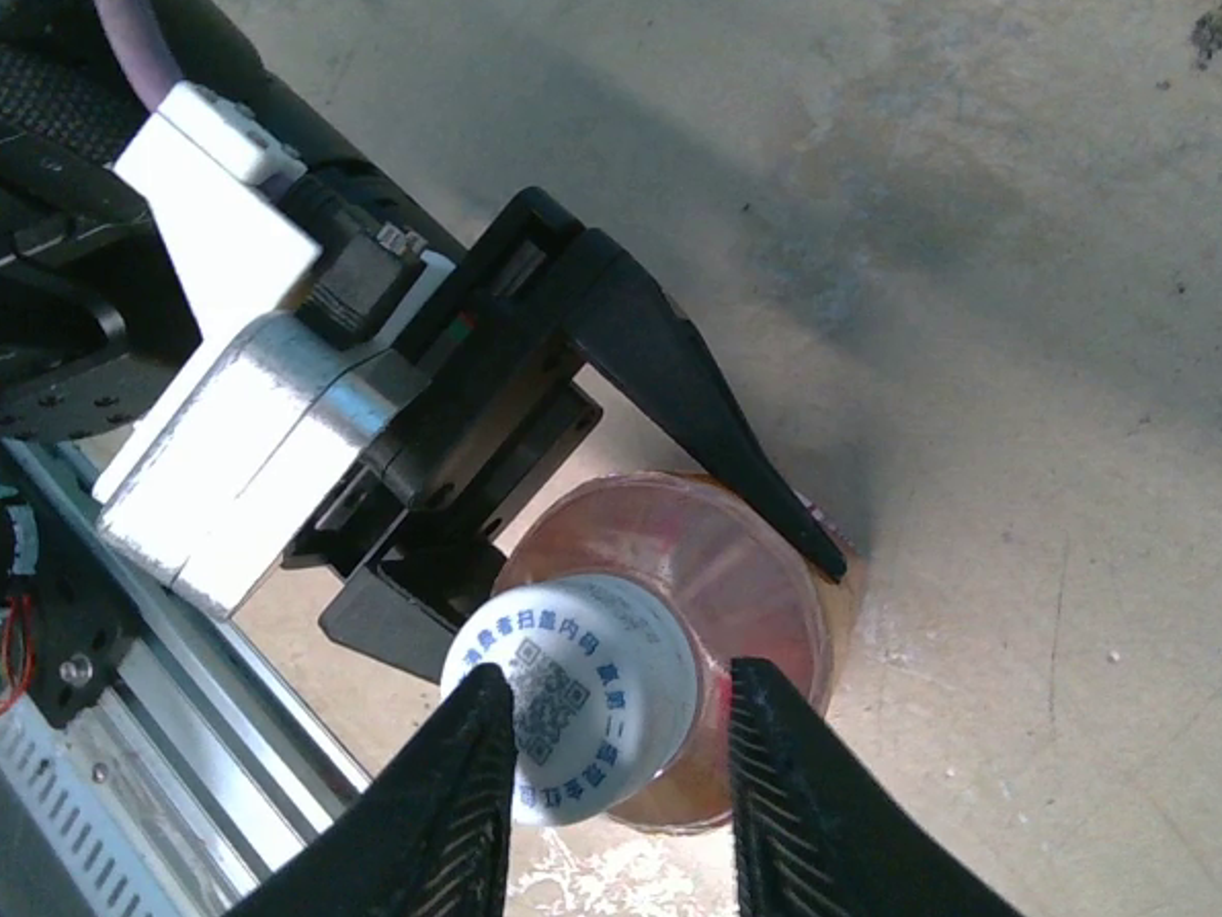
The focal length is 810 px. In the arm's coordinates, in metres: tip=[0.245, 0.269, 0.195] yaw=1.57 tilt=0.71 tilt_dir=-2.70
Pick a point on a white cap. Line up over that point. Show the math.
White cap: pixel (568, 704)
Where the gripper would land: (623, 701)
Error right in the image ≈ -0.007 m
Error up in the image ≈ -0.001 m
Image right, in the arm's axes = (cos(yaw), sin(yaw)) = (cos(1.57), sin(1.57)) = (0.001, 1.000)
Image up, in the arm's axes = (-sin(yaw), cos(yaw)) = (-1.000, 0.001)
Move = error right · image right + error up · image up = -0.007 · (0.001, 1.000) + (-0.001) · (-1.000, 0.001) = (0.001, -0.007) m
Goal = tip + move = (0.245, 0.269) + (0.001, -0.007) = (0.246, 0.262) m
Length of the move = √(0.001² + (-0.007)²) = 0.007 m
Lined up already (within 0.02 m)? 0.007 < 0.02, so yes
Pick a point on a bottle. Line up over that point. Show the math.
Bottle: pixel (763, 567)
Where the gripper would land: (623, 701)
Error right in the image ≈ 0.007 m
Error up in the image ≈ 0.014 m
Image right, in the arm's axes = (cos(yaw), sin(yaw)) = (cos(1.57), sin(1.57)) = (0.001, 1.000)
Image up, in the arm's axes = (-sin(yaw), cos(yaw)) = (-1.000, 0.001)
Move = error right · image right + error up · image up = 0.007 · (0.001, 1.000) + 0.014 · (-1.000, 0.001) = (-0.014, 0.007) m
Goal = tip + move = (0.245, 0.269) + (-0.014, 0.007) = (0.231, 0.276) m
Length of the move = √((-0.014)² + 0.007²) = 0.016 m
Lined up already (within 0.02 m)? 0.016 < 0.02, so yes
